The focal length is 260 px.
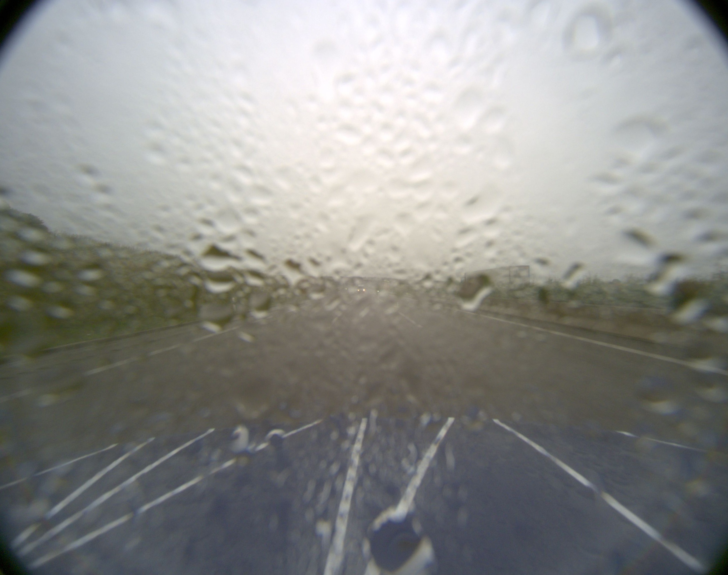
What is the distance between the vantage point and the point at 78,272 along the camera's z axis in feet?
44.4

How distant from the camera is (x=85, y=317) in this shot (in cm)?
1113

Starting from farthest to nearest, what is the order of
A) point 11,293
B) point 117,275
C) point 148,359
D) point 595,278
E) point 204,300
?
point 204,300 > point 117,275 > point 11,293 > point 595,278 > point 148,359

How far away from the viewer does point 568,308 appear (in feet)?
29.0

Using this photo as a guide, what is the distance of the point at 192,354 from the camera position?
6860mm

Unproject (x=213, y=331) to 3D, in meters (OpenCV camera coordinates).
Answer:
(-6.36, 1.72, 10.67)

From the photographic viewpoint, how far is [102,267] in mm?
14886

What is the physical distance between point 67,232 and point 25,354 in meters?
27.2

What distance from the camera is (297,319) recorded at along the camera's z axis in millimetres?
14119

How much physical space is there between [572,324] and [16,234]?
1271 inches

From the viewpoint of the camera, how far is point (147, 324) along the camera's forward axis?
13052 millimetres

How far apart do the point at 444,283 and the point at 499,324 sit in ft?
52.1

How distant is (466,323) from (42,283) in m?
18.6

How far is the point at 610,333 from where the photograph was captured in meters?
7.21

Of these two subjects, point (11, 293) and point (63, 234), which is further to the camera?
point (63, 234)

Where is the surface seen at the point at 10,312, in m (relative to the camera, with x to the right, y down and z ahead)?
(-12.59, 0.78, 9.07)

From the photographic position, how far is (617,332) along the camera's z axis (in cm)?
704

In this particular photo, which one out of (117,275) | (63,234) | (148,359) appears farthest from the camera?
(63,234)

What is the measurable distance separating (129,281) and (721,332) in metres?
24.0

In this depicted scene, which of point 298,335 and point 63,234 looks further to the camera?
point 63,234

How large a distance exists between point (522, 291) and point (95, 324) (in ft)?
65.5

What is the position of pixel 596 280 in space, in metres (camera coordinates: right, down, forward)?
(8.12, -0.34, 9.00)

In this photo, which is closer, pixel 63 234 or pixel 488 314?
pixel 488 314
